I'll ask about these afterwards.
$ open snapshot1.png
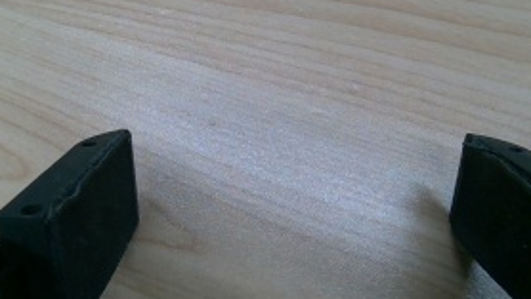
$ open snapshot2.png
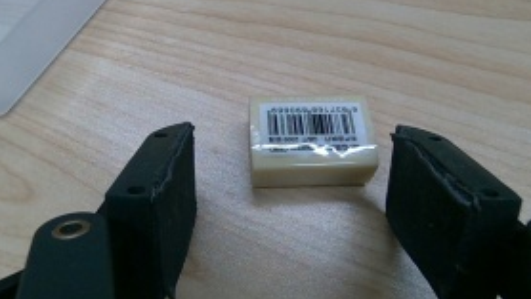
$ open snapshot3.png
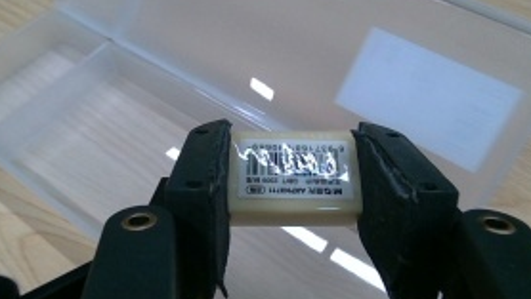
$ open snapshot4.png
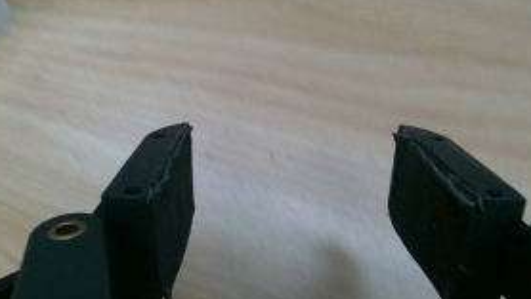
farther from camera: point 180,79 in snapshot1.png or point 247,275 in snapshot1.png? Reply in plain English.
Point 180,79 in snapshot1.png is the more distant one.

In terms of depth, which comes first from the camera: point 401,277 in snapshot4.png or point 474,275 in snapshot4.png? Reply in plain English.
Point 474,275 in snapshot4.png, by the look of it.

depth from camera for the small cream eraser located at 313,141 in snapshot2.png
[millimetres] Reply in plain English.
It's about 106 millimeters away.

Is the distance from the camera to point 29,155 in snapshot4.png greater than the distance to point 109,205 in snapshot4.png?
yes

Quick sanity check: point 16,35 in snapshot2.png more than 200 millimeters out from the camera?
no

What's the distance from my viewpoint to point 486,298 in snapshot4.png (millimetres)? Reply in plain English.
Somewhere near 74 millimeters.

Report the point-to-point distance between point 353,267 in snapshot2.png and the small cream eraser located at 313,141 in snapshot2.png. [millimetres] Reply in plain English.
Around 33 millimeters, point to point.

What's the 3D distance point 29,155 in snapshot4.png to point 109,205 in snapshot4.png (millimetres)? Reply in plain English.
79 millimeters or so.

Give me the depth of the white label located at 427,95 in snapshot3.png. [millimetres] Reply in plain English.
Somewhere near 146 millimeters.

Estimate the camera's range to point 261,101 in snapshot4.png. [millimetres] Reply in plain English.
The depth is 147 millimeters.

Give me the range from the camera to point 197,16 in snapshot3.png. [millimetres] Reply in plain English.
179 millimeters or so.

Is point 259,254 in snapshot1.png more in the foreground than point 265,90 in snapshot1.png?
yes

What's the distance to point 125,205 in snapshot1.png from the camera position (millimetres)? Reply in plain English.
About 83 millimeters from the camera.

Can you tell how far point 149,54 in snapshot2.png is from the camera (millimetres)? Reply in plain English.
Estimated at 134 millimeters.

